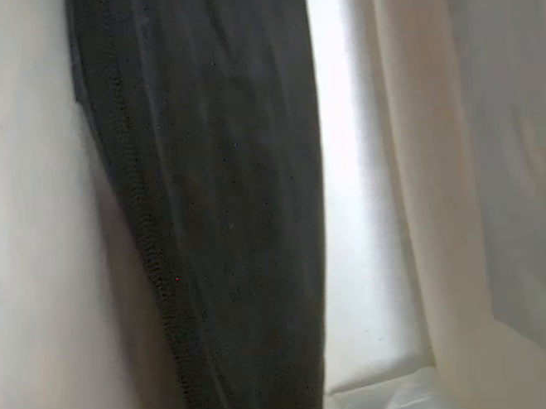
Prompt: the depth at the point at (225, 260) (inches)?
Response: The camera is 8.3 inches from the point at (225, 260).

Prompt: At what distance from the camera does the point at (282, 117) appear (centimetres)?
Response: Looks like 25.7 centimetres.

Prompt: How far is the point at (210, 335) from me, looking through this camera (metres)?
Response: The camera is 0.199 metres from the point at (210, 335).

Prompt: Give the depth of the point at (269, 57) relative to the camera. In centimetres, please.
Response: Depth: 24.7 centimetres.

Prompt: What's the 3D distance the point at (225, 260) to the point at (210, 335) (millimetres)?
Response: Somewhere around 27 millimetres.

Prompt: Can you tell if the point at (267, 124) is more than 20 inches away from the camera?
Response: no

